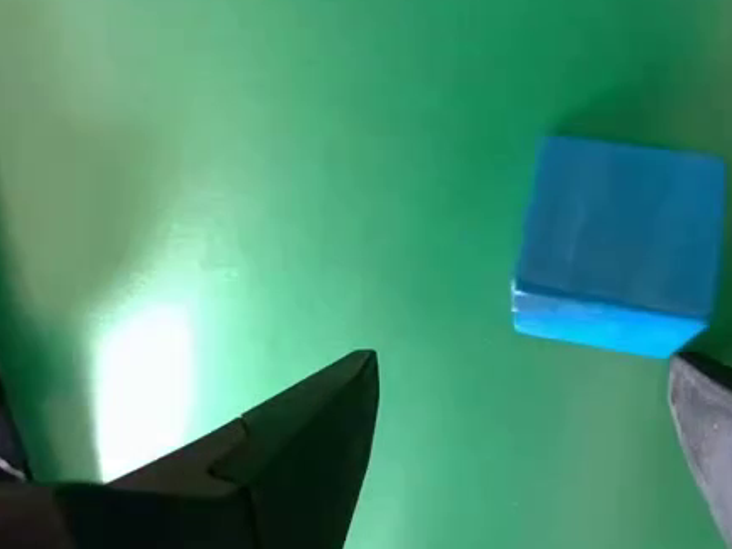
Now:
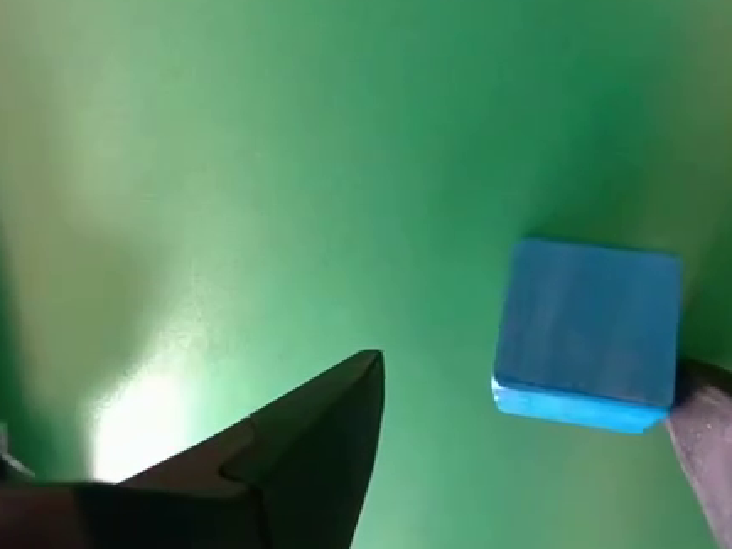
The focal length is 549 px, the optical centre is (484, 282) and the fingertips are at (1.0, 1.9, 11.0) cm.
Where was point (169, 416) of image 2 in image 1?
[172, 334]
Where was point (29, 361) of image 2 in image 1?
[14, 261]
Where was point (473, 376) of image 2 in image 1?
[488, 288]
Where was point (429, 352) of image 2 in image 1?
[442, 262]
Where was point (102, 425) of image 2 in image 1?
[99, 340]
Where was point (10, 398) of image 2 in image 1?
out of view
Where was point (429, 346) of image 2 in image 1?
[446, 250]
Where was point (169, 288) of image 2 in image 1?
[168, 190]
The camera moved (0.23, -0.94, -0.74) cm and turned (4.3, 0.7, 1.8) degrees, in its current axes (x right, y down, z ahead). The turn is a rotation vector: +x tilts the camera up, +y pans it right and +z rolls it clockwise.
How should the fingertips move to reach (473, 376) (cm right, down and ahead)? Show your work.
In image 1: (488, 288)
Lens distortion: small
With the camera's turn undone = (488, 288) rotated by (-4.3, -0.7, -1.8) degrees = (482, 329)
Parallax in y = 329 - 376 = -47 px
Pixels from centre = 329 - 282 = 47 px
Depth = (focal length × move down - pixels from centre × move ahead) / parallax = (549 × (-0.94) - 47 × (-0.74)) / (-47) = (-516.06 - (-34.78)) / (-47) = -481.28 / (-47) = 10.2 cm
Right of the camera = (x - centre x) × depth / focal length = (473 - 484) × 10.2 / 549 = -0.2 cm
Down from the camera = (y - centre y) × depth / focal length = (376 - 282) × 10.2 / 549 = 1.7 cm
From the fingertips = (right, down, depth) - fingertips = (-0.2, 1.7, 10.2) - (1.0, 1.9, 11.0) = (-1.2, -0.2, -0.8) cm
Is that point where the fingertips would close? yes
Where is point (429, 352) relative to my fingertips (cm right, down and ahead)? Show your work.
In image 1: (442, 262)
Lens distortion: small
With the camera's turn undone = (442, 262) rotated by (-4.3, -0.7, -1.8) degrees = (435, 305)
Parallax in y = 305 - 352 = -47 px
Pixels from centre = 305 - 282 = 23 px
Depth = (focal length × move down - pixels from centre × move ahead) / parallax = (549 × (-0.94) - 23 × (-0.74)) / (-47) = (-516.06 - (-17.02)) / (-47) = -499.04 / (-47) = 10.6 cm
Right of the camera = (x - centre x) × depth / focal length = (429 - 484) × 10.6 / 549 = -1.1 cm
Down from the camera = (y - centre y) × depth / focal length = (352 - 282) × 10.6 / 549 = 1.4 cm
From the fingertips = (right, down, depth) - fingertips = (-1.1, 1.4, 10.6) - (1.0, 1.9, 11.0) = (-2.1, -0.5, -0.4) cm
Is that point where the fingertips would close? maybe
